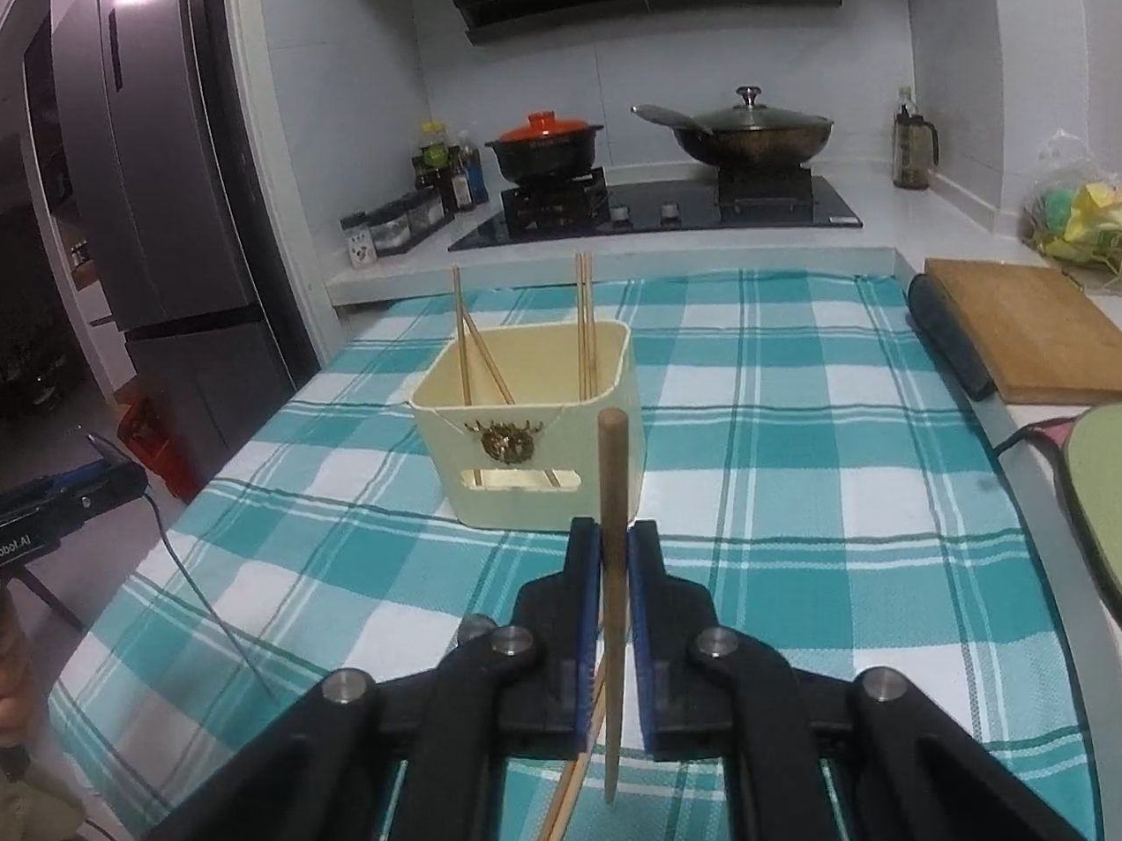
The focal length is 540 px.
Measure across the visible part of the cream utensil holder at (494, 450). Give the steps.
Actual span ≈ 17.8 cm
Edges: (515, 325), (541, 529)
Span in pixels = √((541 − 515)² + (529 − 325)²) = 206 px
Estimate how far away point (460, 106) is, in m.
1.269
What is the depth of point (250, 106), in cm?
70.7
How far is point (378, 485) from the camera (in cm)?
50.3
